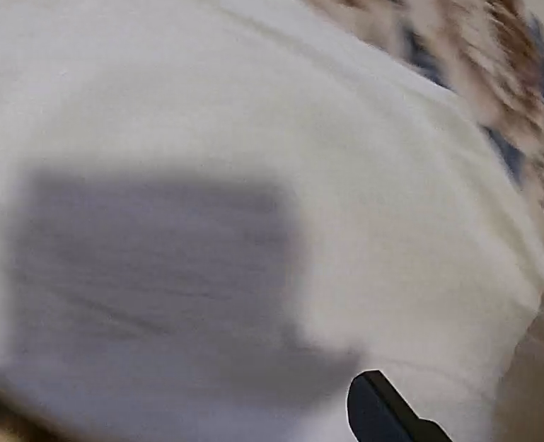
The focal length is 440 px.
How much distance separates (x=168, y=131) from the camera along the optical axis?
0.208 m

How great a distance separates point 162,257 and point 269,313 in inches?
2.45

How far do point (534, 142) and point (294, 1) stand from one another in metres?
0.262

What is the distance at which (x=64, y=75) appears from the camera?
189mm

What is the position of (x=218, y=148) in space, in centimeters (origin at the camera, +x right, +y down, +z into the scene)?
(-2.6, -3.7, 21.9)

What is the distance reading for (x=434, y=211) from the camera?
27.7cm

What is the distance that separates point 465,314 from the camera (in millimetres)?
277

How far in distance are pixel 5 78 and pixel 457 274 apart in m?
0.296

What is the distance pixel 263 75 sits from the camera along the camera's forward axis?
0.237 metres

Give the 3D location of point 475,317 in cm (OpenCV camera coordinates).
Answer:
(14.8, 6.4, 28.0)

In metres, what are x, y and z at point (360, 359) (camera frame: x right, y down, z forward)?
(0.054, 0.078, 0.238)

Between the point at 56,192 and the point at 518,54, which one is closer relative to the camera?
the point at 56,192

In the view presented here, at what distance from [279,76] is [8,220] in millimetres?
165

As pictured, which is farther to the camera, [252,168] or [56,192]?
[252,168]

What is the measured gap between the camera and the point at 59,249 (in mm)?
177

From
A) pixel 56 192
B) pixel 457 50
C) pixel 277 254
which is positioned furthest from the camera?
pixel 457 50

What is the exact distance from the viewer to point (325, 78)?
0.255 meters

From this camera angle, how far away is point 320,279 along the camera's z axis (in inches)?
9.24

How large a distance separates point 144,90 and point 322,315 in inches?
5.91

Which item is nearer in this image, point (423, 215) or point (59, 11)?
point (59, 11)

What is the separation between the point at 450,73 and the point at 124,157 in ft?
0.851

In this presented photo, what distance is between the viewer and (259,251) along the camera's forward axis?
22.1cm

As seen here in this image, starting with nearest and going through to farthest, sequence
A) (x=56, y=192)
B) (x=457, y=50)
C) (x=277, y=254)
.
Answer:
(x=56, y=192) → (x=277, y=254) → (x=457, y=50)
